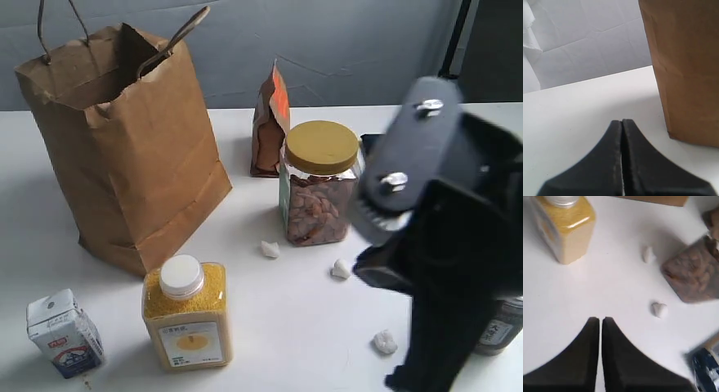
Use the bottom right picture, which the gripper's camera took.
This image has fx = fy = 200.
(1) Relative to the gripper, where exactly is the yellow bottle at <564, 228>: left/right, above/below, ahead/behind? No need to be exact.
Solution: left: 4 cm, up: 5 cm, forward: 15 cm
